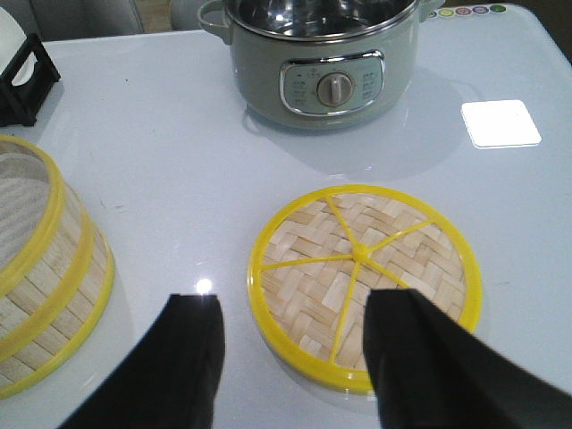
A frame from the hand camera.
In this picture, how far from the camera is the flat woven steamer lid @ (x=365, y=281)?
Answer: Looks like 0.399 m.
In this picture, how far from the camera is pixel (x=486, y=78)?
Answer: Looks like 0.632 m.
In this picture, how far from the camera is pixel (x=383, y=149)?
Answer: Looks like 0.558 m.
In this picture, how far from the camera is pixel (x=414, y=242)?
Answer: Looks like 0.429 m.
